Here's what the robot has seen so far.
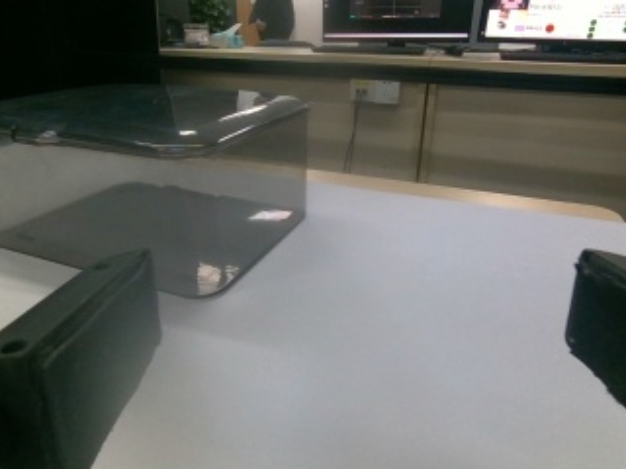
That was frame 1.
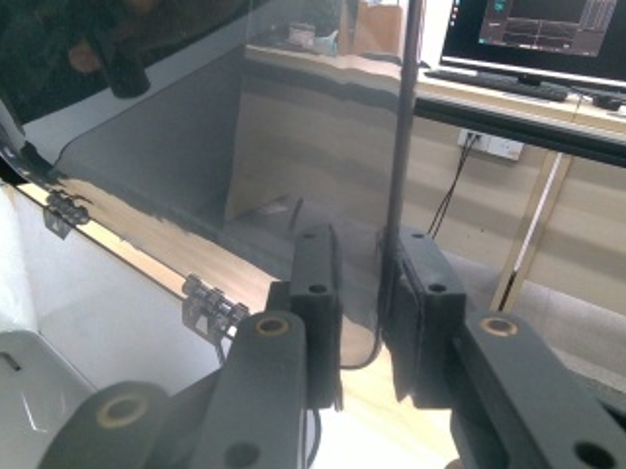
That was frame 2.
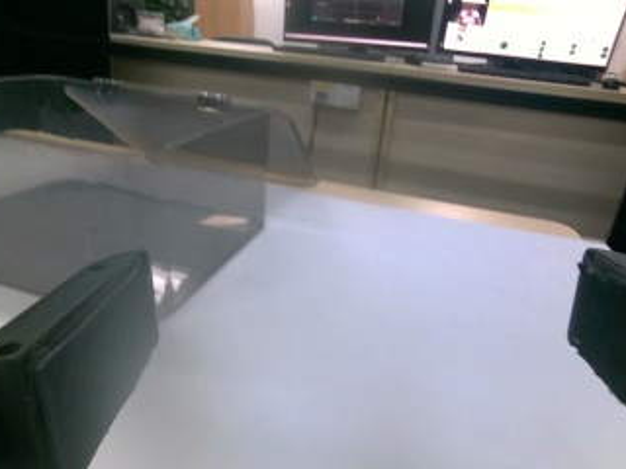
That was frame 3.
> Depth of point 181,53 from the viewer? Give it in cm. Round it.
121
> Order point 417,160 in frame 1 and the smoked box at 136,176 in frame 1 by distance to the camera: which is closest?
smoked box at 136,176 in frame 1
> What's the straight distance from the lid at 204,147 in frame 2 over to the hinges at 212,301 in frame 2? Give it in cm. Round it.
5
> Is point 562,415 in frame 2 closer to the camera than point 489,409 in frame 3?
yep
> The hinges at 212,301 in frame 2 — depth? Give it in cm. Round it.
15
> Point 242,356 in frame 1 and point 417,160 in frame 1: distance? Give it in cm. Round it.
141
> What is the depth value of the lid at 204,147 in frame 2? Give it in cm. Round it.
15
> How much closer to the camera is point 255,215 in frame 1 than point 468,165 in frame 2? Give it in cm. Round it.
90
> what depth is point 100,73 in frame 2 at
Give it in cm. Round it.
17
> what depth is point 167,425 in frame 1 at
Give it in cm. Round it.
19
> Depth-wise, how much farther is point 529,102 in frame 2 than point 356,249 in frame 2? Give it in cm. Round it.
98
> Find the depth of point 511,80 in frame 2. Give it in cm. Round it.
140
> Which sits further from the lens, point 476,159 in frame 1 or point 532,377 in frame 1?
point 476,159 in frame 1
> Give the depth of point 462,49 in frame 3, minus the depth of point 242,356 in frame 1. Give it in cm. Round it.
135
